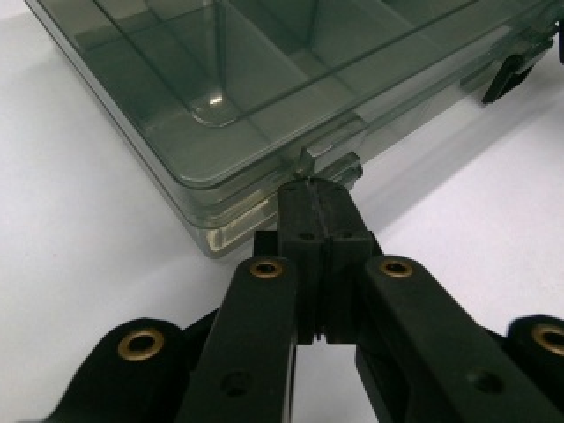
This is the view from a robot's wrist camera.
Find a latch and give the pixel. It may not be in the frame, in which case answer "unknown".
(332, 164)
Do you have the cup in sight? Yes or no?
no
